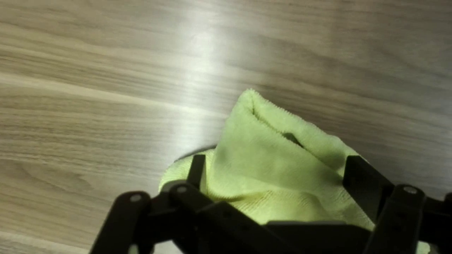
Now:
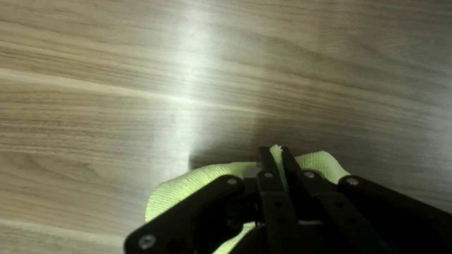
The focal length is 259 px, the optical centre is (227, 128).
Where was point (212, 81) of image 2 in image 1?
[213, 88]
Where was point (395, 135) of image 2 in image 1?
[418, 152]
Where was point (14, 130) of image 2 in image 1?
[5, 136]
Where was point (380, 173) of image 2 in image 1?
hidden
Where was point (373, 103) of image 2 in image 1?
[393, 115]
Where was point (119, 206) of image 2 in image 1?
hidden
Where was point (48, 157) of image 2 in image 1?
[39, 165]
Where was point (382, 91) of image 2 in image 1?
[404, 101]
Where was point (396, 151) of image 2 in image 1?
[418, 169]
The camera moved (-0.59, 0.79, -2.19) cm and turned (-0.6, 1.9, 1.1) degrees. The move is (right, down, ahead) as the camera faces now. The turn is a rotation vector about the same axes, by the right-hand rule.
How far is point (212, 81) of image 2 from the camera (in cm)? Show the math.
Same point in image 1: (213, 88)
Lens distortion: small
With the camera's turn undone = (213, 88) rotated by (0.6, -1.9, -1.1) degrees = (204, 85)
Shift in x = 204 - 212 = -8 px, too small to triangulate
Depth by eye: about 24.8 cm
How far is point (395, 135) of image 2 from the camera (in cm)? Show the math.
Same point in image 1: (418, 152)
Lens distortion: small
With the camera's turn undone = (418, 152) rotated by (0.6, -1.9, -1.1) degrees = (405, 145)
Shift in x = 405 - 395 = 10 px
Pixels from centre = 405 - 227 = 178 px
Depth = (focal length * move right - pixels from centre * move ahead) / shift = (259 * (-0.59) - 178 * (-2.19)) / 10 = (-152.81 - (-389.82)) / 10 = 237.01 / 10 = 23.7 cm
